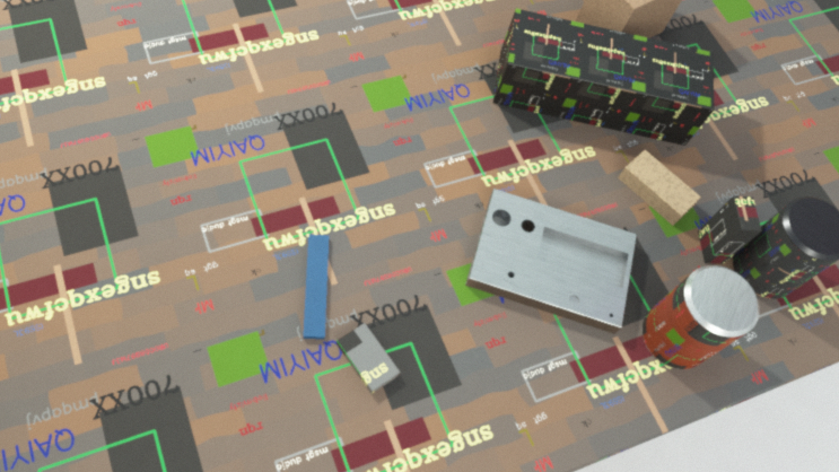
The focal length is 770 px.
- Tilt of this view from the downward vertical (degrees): 28
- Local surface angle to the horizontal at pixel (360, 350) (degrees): 0
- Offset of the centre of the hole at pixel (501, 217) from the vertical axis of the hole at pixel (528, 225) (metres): 0.031
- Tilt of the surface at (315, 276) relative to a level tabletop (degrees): 0
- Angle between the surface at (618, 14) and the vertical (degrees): 0
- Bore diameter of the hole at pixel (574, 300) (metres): 0.012
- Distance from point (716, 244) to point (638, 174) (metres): 0.116
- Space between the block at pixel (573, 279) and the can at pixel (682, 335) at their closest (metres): 0.026
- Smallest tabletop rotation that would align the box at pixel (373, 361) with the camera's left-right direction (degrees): 53
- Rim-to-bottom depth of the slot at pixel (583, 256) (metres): 0.012
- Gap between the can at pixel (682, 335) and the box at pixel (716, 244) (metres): 0.068
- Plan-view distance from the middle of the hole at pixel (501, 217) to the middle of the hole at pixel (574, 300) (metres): 0.119
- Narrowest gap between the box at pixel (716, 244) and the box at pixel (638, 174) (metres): 0.024
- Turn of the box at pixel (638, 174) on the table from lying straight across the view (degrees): 46
